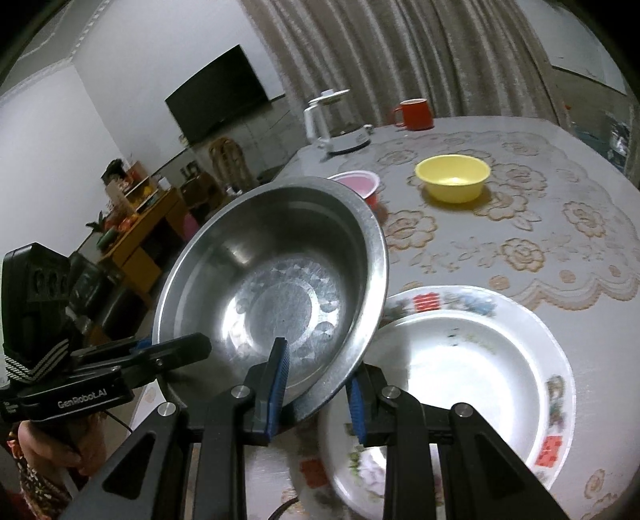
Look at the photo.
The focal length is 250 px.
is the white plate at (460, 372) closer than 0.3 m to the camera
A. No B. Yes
B
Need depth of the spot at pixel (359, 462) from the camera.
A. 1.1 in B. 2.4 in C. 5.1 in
C
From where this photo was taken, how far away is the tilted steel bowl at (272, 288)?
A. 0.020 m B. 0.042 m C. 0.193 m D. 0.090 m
C
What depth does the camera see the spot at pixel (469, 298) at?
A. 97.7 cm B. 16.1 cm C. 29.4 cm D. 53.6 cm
B
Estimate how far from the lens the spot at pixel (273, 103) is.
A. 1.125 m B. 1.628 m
B
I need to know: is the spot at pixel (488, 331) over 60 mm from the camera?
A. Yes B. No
A
